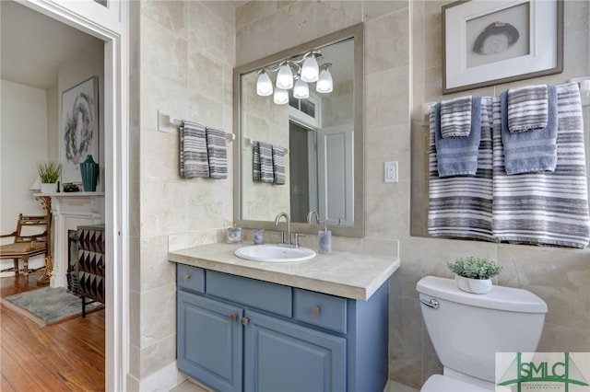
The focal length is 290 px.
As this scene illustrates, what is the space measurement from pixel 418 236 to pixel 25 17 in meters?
3.55

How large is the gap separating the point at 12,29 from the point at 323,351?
3.75 meters

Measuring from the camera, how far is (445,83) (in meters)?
1.51

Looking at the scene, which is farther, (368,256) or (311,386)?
(368,256)

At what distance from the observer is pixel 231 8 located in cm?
219

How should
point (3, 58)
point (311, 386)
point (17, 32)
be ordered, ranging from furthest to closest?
point (3, 58), point (17, 32), point (311, 386)

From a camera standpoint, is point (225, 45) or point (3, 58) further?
point (3, 58)

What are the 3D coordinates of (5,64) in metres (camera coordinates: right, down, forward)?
(-3.43, -1.55, 3.39)

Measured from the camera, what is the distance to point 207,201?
1.97 m

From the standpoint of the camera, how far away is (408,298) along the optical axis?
1544 millimetres

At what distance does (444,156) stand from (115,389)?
7.17 ft

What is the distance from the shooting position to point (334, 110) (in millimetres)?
1755

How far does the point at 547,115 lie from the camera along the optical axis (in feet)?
3.93

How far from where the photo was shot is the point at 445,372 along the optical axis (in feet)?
4.10

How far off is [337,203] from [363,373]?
89cm

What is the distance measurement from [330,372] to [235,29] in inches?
92.3

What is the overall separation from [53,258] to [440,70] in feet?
15.5

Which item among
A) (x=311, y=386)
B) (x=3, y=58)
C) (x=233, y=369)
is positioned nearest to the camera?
(x=311, y=386)

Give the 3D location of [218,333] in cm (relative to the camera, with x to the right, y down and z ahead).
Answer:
(-40, 73, 152)

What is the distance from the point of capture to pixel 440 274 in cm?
147

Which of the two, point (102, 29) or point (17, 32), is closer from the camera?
point (102, 29)

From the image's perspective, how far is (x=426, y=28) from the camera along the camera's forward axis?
61.7 inches

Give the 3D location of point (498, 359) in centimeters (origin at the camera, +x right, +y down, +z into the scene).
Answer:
(80, 64, 113)
